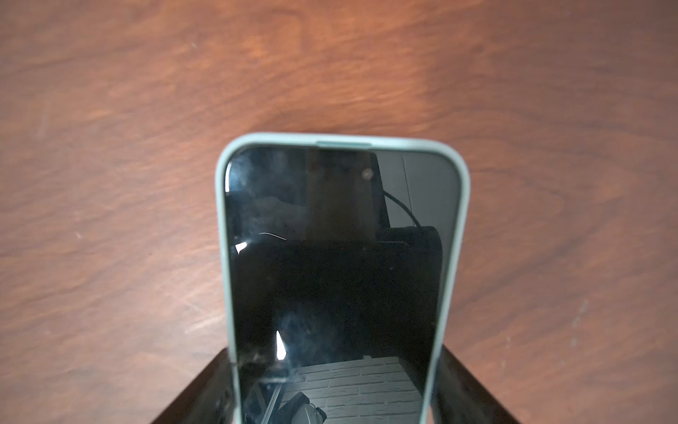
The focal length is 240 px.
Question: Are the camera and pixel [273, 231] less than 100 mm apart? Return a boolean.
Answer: True

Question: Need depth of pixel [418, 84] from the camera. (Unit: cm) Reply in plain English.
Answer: The distance from the camera to pixel [418, 84] is 7.6 cm.

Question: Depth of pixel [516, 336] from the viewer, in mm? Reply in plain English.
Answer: The camera sees pixel [516, 336] at a depth of 107 mm.

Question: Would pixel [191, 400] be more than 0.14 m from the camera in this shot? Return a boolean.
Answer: False

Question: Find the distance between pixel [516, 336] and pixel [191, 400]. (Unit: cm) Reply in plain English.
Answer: Pixel [191, 400] lies at a distance from pixel [516, 336] of about 12.9 cm.

